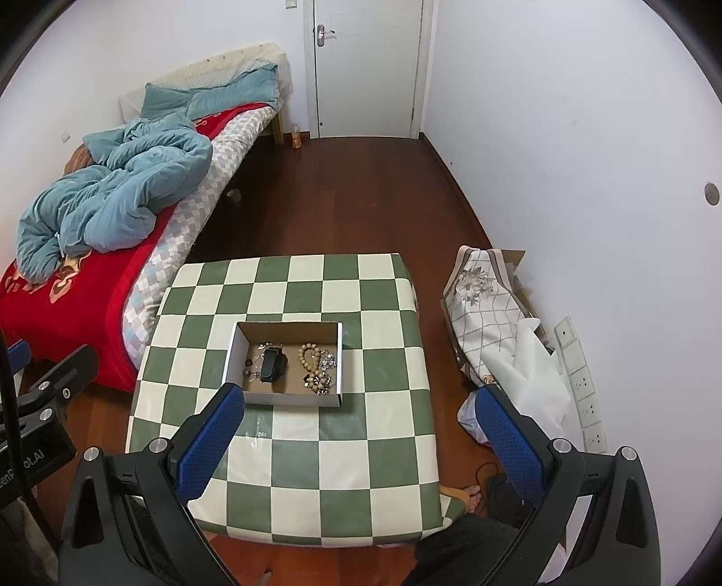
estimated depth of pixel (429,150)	76.7 inches
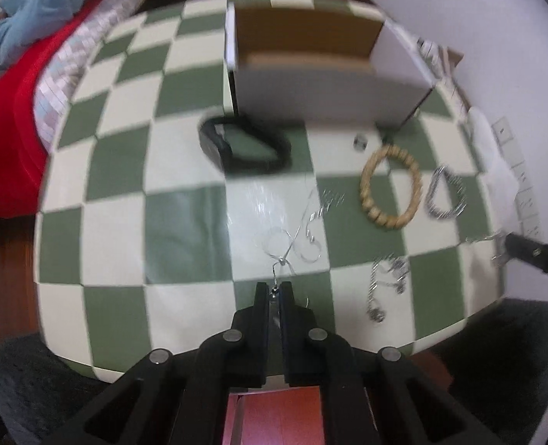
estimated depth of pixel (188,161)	7.8 inches
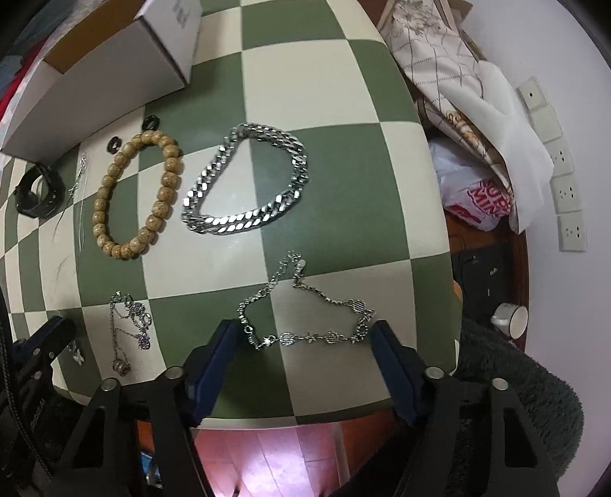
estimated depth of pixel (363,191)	4.9 inches
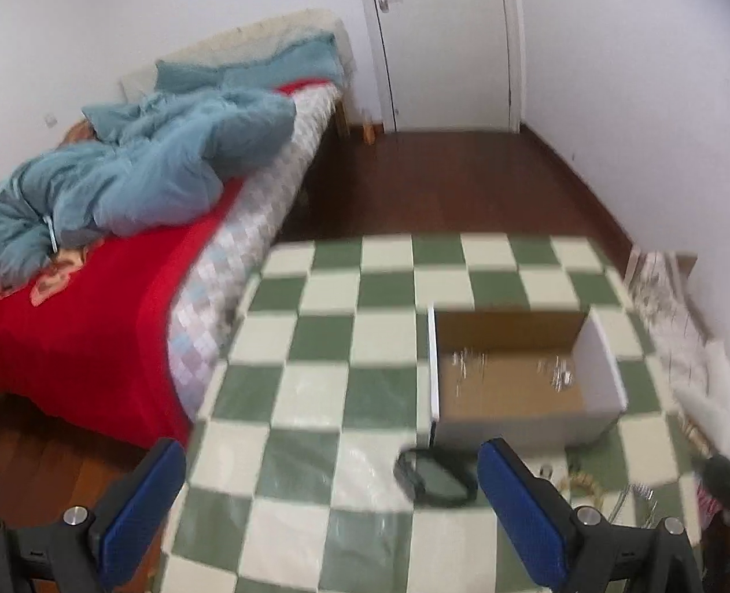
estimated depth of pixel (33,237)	25.8 inches
